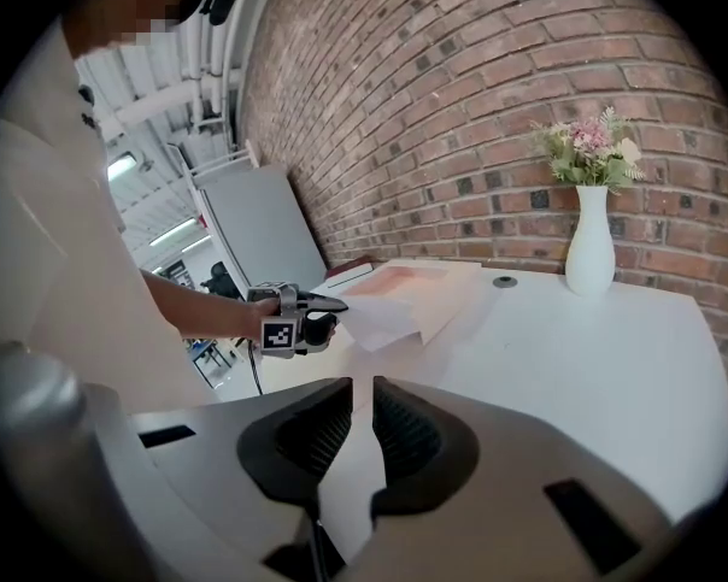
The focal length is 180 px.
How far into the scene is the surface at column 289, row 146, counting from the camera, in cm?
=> Around 96 cm.
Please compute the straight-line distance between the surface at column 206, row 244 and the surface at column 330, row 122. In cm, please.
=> Around 446 cm.
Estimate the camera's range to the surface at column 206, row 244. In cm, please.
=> Around 339 cm.
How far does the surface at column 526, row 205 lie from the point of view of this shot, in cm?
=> Around 33 cm.
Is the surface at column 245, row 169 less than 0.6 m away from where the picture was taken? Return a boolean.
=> False
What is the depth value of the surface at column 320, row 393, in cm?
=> Around 9 cm.
